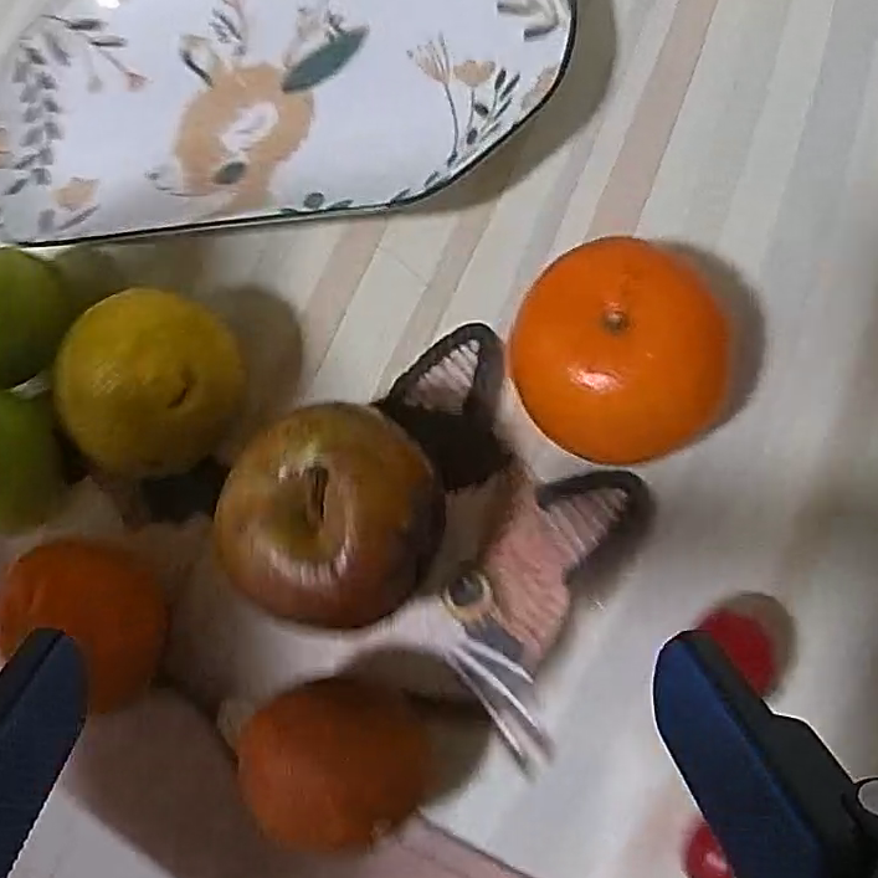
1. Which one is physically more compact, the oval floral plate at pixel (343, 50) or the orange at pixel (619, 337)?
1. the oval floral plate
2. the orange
2
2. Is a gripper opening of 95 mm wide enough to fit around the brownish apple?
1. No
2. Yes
2
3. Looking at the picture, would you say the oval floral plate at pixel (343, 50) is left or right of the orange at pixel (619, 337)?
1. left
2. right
1
